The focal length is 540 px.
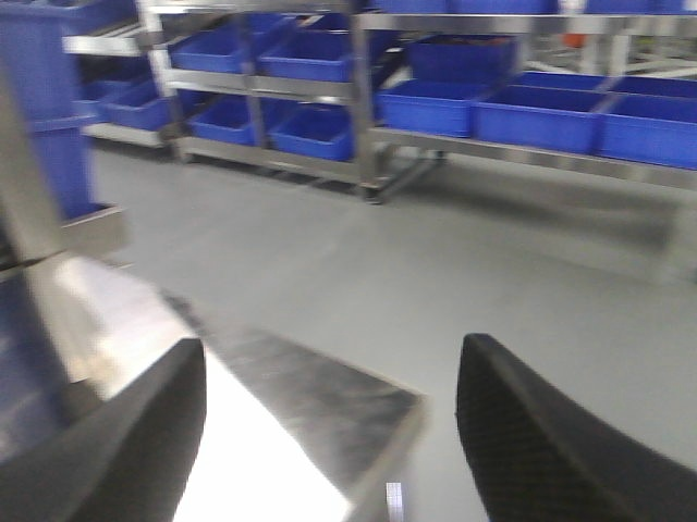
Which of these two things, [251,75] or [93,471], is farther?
[251,75]

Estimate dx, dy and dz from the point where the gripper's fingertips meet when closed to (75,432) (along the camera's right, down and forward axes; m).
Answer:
(-0.039, -0.001, -0.041)

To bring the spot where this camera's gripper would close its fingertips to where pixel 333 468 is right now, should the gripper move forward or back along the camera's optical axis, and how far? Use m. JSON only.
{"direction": "forward", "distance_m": 0.240}

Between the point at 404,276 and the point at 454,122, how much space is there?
0.63m

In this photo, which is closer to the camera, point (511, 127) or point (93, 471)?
point (93, 471)

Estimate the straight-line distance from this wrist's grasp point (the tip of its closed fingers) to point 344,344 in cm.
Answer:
161.9

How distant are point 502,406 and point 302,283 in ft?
6.29

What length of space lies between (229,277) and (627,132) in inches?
58.10

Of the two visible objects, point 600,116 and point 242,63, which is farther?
point 242,63

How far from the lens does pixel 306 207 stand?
252.6 centimetres

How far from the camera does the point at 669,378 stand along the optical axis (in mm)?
1507

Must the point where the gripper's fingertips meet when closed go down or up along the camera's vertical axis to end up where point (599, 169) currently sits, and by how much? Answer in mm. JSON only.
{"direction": "up", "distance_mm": 262}

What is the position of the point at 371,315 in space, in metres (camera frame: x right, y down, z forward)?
(0.119, 0.266, 1.822)

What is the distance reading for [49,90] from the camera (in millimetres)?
755

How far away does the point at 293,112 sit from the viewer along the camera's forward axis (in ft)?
8.69

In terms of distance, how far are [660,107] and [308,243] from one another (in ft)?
4.57

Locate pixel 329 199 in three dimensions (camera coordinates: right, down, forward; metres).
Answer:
(-0.035, -0.184, 2.588)

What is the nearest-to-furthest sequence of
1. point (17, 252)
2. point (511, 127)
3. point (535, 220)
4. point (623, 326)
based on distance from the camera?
1. point (17, 252)
2. point (623, 326)
3. point (511, 127)
4. point (535, 220)

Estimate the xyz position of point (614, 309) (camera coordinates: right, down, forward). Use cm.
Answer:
(91.2, 23.6, 178.2)

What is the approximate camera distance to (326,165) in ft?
8.27

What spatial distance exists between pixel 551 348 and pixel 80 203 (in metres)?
1.38

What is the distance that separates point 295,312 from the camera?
6.087 feet

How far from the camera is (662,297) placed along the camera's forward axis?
1817 millimetres

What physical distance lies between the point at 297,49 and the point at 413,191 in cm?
87.5

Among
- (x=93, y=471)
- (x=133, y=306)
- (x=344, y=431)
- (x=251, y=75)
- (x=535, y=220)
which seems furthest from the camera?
(x=251, y=75)

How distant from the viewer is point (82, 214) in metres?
0.84

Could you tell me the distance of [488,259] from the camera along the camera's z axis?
2.08 m
